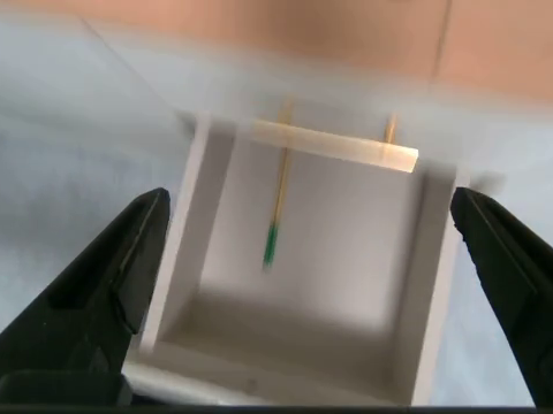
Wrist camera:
**Compute the depth of point (393, 316) in camera coordinates. (in centimetres) Tell me briefly.**
It's roughly 57.5 centimeters from the lens.

**Which would the camera see as farther away: point (206, 163) or point (366, 148)? Tell me briefly.**
Point (206, 163) is deeper.

**what is distance of point (333, 213) to the camera
(in centimetres) Tell me briefly.**
61.1 centimeters from the camera.

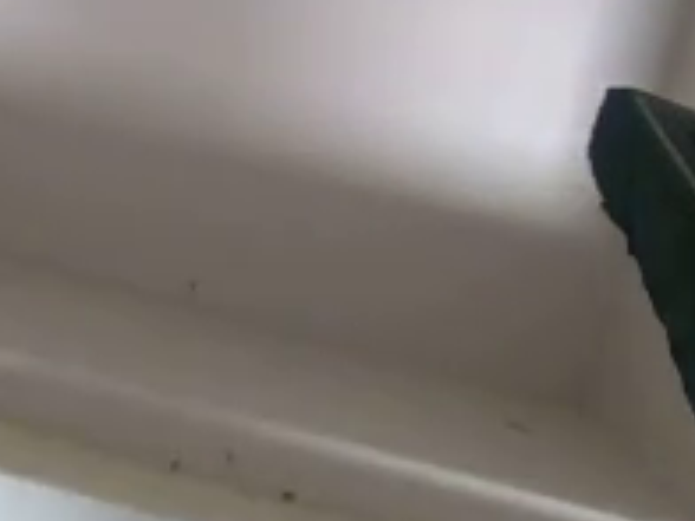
**Compute the depth of point (218, 221) in camera coordinates. (in centimetres) Tell me briefly.**
It's roughly 43.2 centimeters from the lens.

**Which would the camera see as farther away: point (494, 232) or point (643, 466)? Tell me briefly.**
Point (494, 232) is deeper.

**what is distance of point (253, 12) to the camera
(in centimetres) Tell me briefly.**
42.8 centimeters from the camera.

